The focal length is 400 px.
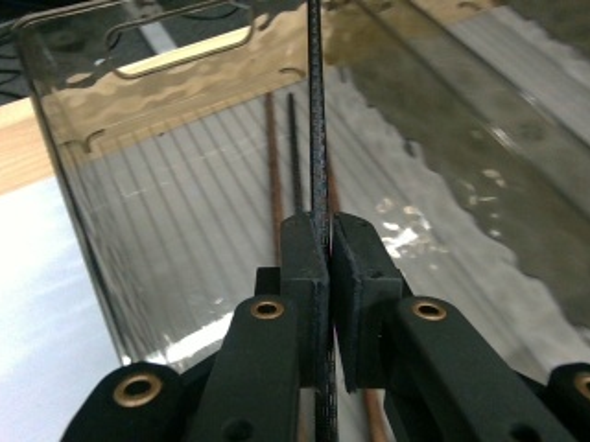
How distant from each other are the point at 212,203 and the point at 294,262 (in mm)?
145

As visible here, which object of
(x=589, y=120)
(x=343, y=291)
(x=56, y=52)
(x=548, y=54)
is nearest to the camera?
(x=343, y=291)

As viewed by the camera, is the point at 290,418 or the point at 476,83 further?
the point at 476,83

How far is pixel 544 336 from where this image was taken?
0.19 metres

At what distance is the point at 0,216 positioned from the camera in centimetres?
20.9

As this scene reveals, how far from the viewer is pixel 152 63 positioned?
0.732ft

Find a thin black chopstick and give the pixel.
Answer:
(318, 129)

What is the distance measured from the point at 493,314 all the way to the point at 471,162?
77 mm

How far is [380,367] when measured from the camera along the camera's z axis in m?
0.08

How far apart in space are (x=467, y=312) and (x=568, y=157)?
8.3 centimetres

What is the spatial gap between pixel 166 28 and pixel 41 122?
0.310 ft

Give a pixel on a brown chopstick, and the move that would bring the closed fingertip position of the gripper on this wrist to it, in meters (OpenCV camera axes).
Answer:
[271, 166], offset (-0.021, -0.039, 0.120)

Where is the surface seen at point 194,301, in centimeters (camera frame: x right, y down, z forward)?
(-4.9, 3.9, 19.2)

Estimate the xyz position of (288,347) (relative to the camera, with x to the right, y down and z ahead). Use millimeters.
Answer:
(-1, 20, 62)

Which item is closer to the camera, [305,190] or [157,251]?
[157,251]

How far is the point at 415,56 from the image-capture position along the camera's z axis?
183mm

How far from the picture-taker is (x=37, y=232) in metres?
0.21

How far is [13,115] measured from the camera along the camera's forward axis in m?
0.26

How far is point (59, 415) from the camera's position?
6.52 inches
